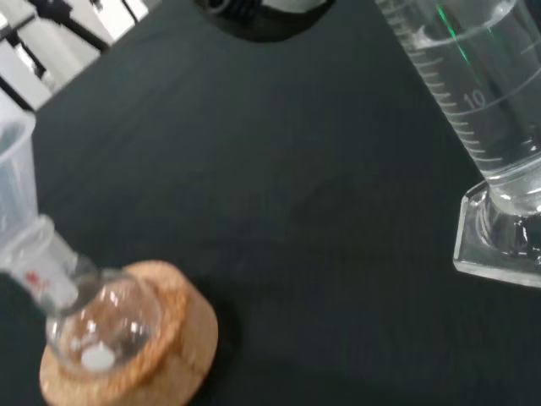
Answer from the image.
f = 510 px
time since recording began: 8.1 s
How far away does the spot at 202,182 sit from the point where this was shot?
Answer:
Approx. 360 millimeters
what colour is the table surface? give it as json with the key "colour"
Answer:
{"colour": "black"}
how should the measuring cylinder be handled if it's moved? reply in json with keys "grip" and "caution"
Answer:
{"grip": "hold it gently but firmly around the body", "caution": "keep it upright and move slowly so the liquid doesn't spill"}
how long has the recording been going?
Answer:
it's been going for 8.1 seconds.
distance from camera to the spot at 436,195?
Answer:
Approx. 253 millimeters
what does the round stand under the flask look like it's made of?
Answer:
cork
in the picture how much farther away the spot at 389,117 is than the small round flask at 93,320
Answer:
Approx. 107 millimeters
